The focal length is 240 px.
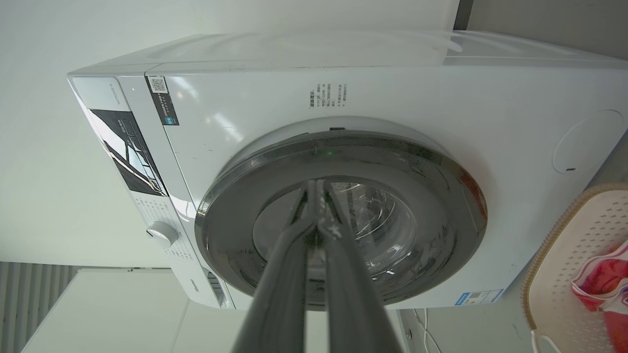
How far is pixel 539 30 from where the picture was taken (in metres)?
0.516

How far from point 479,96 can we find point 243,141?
0.339 meters

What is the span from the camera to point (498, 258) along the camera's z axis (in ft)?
1.724

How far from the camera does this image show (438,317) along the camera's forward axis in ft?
3.441

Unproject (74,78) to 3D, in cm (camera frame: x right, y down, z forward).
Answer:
(-34.0, -14.0, 32.9)

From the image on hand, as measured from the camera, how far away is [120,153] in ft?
1.293

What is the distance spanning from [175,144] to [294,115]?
194 mm

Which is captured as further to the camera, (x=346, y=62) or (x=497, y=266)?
(x=497, y=266)

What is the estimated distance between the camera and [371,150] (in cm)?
30.8

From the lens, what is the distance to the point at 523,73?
313 mm

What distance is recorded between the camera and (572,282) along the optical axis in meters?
0.392

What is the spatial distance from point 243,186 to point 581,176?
23.04 inches

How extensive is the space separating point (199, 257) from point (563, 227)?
0.660m

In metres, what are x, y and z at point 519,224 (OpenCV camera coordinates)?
(0.415, 0.099, 0.468)

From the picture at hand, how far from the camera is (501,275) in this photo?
56.2 cm

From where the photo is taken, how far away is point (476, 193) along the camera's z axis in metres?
0.361

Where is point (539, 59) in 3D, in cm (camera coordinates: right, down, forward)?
(34.0, -17.4, 34.2)

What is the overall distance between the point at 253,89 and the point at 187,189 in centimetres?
22.3

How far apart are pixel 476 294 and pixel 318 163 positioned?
0.596 meters

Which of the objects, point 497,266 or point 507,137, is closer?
point 507,137

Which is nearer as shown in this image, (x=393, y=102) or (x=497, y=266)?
(x=393, y=102)
